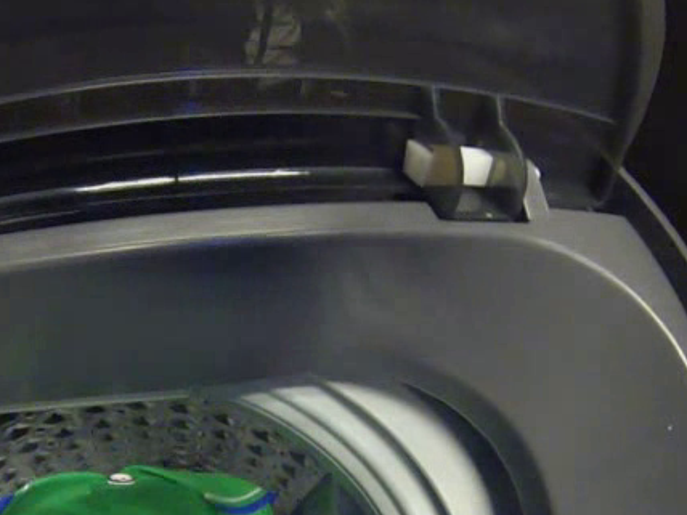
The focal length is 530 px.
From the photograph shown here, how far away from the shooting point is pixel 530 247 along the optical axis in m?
0.127

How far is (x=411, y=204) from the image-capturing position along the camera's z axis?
12.4 cm

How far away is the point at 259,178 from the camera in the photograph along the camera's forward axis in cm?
12.0

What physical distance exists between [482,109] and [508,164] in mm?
16

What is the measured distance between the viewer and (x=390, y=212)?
0.120 meters

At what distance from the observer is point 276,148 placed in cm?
12.0

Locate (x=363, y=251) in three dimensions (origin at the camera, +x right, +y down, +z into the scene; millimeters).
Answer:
(4, -2, 116)

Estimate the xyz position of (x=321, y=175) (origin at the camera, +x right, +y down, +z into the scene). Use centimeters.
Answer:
(-0.4, -2.2, 12.5)

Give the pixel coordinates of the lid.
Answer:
[55,24]

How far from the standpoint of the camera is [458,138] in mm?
125

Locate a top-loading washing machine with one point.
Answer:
(599, 429)

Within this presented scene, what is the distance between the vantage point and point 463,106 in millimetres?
124

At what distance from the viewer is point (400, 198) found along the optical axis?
0.411 feet
